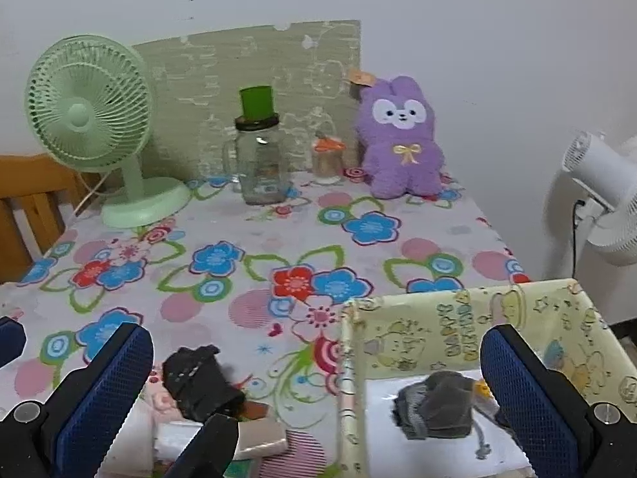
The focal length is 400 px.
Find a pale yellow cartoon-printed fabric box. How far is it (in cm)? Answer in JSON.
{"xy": [410, 335], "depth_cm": 28.9}
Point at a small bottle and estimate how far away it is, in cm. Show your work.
Position in the image: (255, 157)
Opposite edges: (244, 88), (261, 204)
Size in pixels = √((261 - 244)² + (204 - 88)²) = 117 px
Real size ≈ 18.8 cm
Distance = focal length · real size / size in pixels = 400 · 18.8 / 117 = 64.3 cm
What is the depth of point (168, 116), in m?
0.72
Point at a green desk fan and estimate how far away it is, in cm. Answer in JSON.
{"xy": [87, 90], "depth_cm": 46.7}
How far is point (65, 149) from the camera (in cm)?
50.8
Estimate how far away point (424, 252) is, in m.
0.50
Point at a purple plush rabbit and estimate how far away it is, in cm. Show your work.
Position in the image: (403, 160)
Opposite edges: (363, 143), (433, 133)
Size in pixels = √((433 - 363)² + (143 - 133)²) = 71 px
Real size ≈ 11.9 cm
Distance = focal length · real size / size in pixels = 400 · 11.9 / 71 = 67.0 cm
